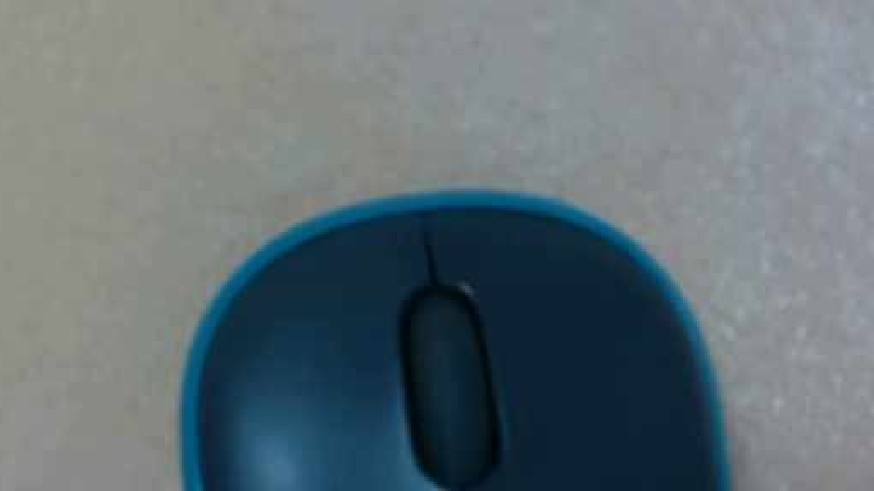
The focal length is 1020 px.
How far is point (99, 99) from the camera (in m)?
0.120
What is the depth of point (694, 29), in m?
0.120
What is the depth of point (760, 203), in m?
0.123
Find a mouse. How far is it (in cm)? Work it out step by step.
Pixel: (455, 476)
Edges: (183, 463), (726, 463)
Size in pixels = 726 - 183 = 543 px
Physical size ≈ 5.7 cm
Distance = focal length * physical size / size in pixels = 1020 * 5.7 / 543 = 10.7 cm
